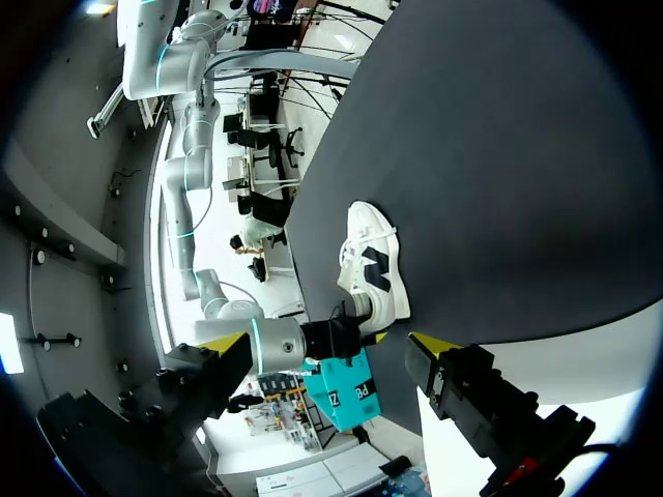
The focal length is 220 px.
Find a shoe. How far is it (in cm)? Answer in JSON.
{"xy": [369, 276], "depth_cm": 43.8}
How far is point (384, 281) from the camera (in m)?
0.438
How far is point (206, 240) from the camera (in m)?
3.233
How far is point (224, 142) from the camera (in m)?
3.842
